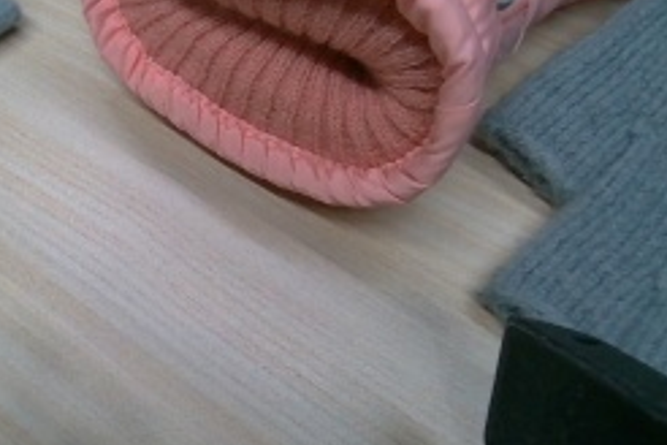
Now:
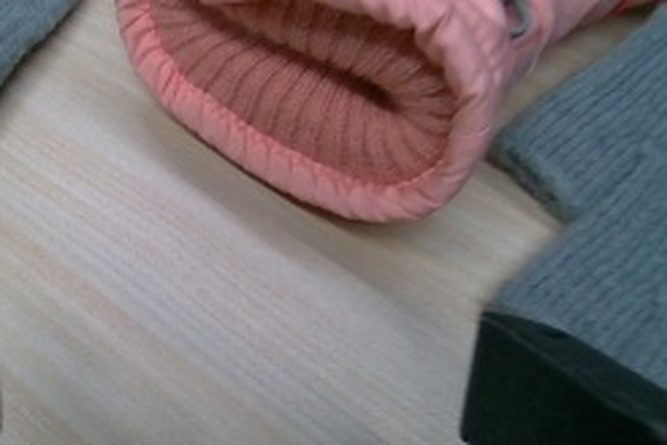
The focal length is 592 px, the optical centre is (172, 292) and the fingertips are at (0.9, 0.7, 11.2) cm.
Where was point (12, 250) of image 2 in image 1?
out of view
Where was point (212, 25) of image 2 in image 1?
[181, 2]
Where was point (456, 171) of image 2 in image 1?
[443, 147]
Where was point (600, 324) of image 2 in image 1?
[599, 311]
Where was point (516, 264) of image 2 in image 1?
[507, 250]
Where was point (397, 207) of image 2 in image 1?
[380, 190]
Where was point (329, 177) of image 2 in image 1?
[308, 161]
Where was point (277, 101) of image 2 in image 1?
[251, 81]
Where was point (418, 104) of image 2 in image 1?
[401, 78]
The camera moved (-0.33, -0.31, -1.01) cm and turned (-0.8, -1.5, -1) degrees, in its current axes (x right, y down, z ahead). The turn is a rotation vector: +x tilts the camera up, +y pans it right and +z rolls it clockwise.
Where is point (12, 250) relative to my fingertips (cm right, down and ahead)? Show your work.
Match in image 1: out of view, so can't triangulate
Depth by eye: about 14.6 cm
Right of the camera = (x - centre x) * depth / focal length = (12 - 172) * 14.6 / 592 = -3.9 cm
Down from the camera = (y - centre y) * depth / focal length = (250 - 292) * 14.6 / 592 = -1.0 cm
Offset = (right, down, depth) - fingertips = (-3.9, -1.0, 14.6) - (0.9, 0.7, 11.2) = (-4.8, -1.7, 3.4) cm
Between the fingers? no
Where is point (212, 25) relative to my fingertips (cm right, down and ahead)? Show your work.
Match in image 1: (181, 2)
Lens distortion: small
Without the rotation = (181, 2) rotated by (0.8, 1.5, 1) degrees = (202, -8)
Shift in y = -8 - 25 = -33 px
Pixels from centre = -8 - 292 = -300 px
Depth = (focal length * move down - pixels from centre * move ahead) / shift = (592 * (-0.31) - (-300) * (-1.01)) / (-33) = (-183.52 - 303) / (-33) = -486.52 / (-33) = 14.7 cm
Right of the camera = (x - centre x) * depth / focal length = (212 - 172) * 14.7 / 592 = 1.0 cm
Down from the camera = (y - centre y) * depth / focal length = (25 - 292) * 14.7 / 592 = -6.6 cm
Offset = (right, down, depth) - fingertips = (1.0, -6.6, 14.7) - (0.9, 0.7, 11.2) = (0.1, -7.3, 3.5) cm
Between the fingers? no
